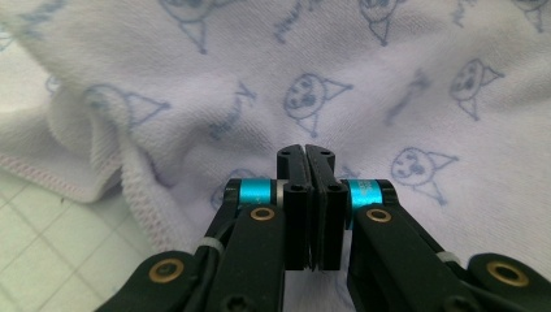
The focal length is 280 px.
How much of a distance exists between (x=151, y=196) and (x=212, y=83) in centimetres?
4.5

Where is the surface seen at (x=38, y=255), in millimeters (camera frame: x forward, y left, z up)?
(112, 95, -40)

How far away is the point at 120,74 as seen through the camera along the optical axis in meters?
0.092

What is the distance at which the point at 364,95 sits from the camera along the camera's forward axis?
0.120m

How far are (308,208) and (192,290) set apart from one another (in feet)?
0.124

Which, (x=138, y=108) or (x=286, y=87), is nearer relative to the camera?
(x=138, y=108)

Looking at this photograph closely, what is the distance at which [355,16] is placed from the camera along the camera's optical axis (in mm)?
126

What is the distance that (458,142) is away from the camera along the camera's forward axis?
0.119 meters

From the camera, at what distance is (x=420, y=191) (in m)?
0.104

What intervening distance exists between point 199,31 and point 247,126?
0.130 feet

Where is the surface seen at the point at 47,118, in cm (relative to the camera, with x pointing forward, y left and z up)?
(10.3, 8.4, 1.4)

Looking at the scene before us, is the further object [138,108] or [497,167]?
[497,167]

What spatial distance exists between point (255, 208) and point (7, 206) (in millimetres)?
121

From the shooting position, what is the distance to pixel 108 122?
92mm

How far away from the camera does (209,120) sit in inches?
3.85

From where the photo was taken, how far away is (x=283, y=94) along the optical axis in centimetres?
12.0

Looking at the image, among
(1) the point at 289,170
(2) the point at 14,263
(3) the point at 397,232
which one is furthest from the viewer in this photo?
(2) the point at 14,263
